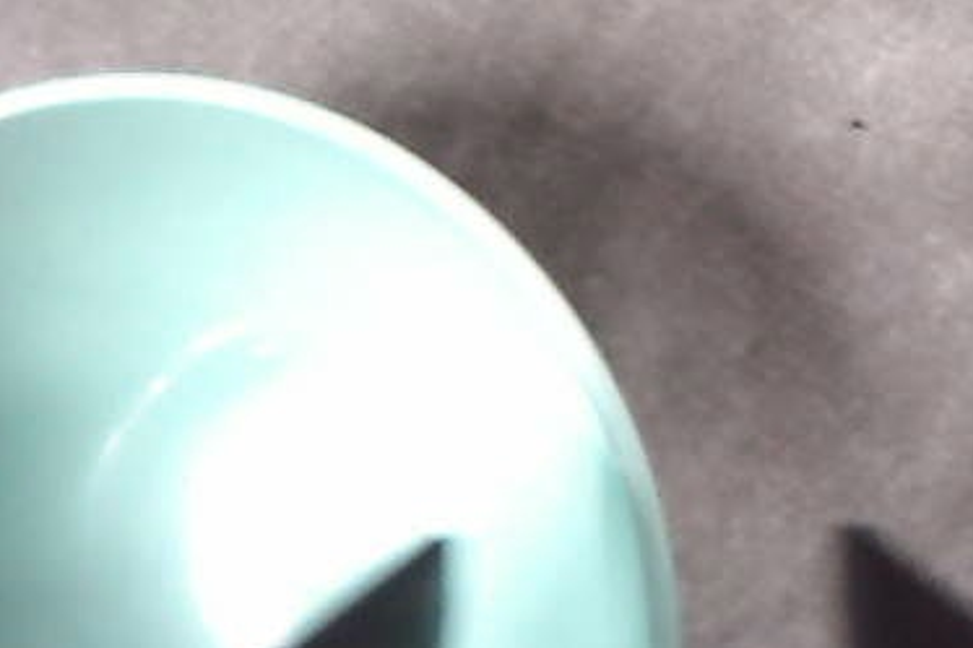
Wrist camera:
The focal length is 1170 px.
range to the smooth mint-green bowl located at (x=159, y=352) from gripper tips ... 8.4 centimetres
